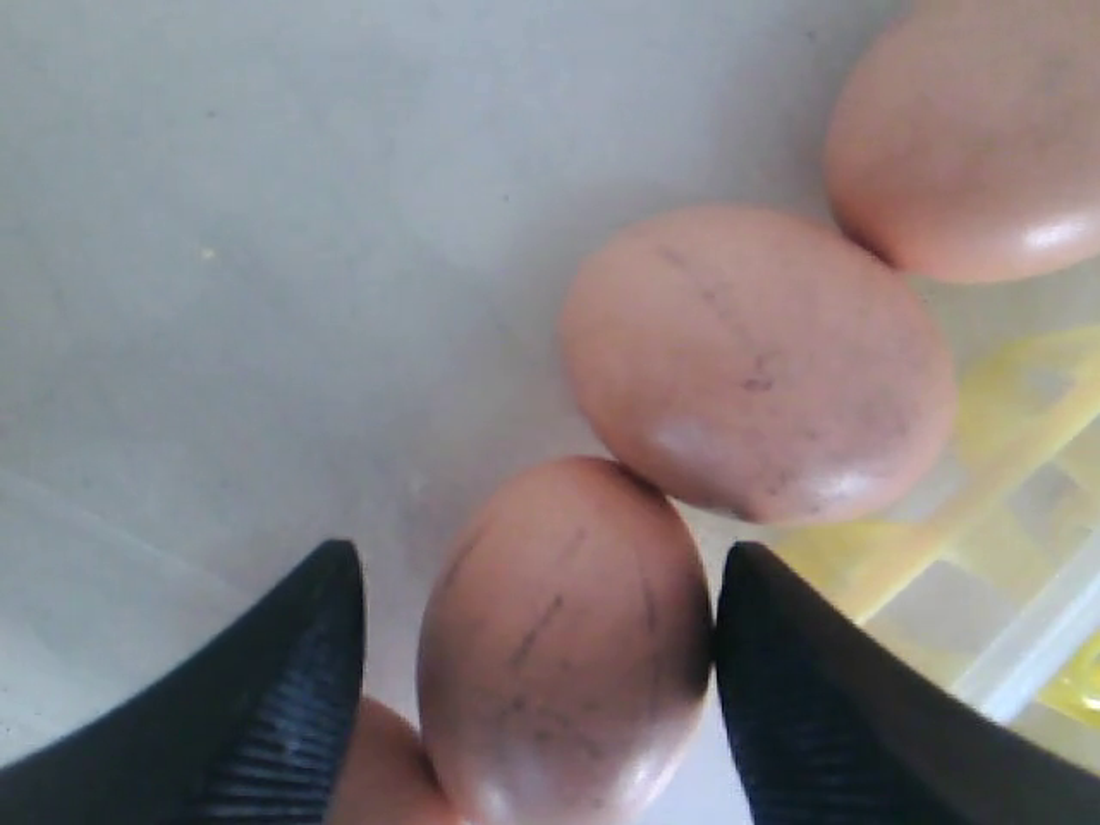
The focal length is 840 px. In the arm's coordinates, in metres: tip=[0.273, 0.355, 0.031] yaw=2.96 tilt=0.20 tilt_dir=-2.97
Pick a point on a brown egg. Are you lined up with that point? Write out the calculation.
Brown egg: pixel (568, 631)
Spot straight below the gripper: (543, 601)
Offset right in the picture: about 0.000 m
Offset up in the picture: about 0.006 m (measured parallel to the ground, though from here the point appears below the landing spot)
Picture right, in the arm's axes = (cos(yaw), sin(yaw)) = (cos(2.96), sin(2.96)) = (-0.984, 0.181)
Picture up, in the arm's axes = (-sin(yaw), cos(yaw)) = (-0.181, -0.984)
Move = offset right * picture right + offset up * picture up = 0.000 * (-0.984, 0.181) + 0.006 * (-0.181, -0.984) = (-0.001, -0.006) m
New position = tip + move = (0.273, 0.355) + (-0.001, -0.006) = (0.272, 0.349) m
Length of the move = sqrt((-0.001)^2 + (-0.006)^2) = 0.006 m
Lined up (within 0.02 m)? 0.006 < 0.02, so yes
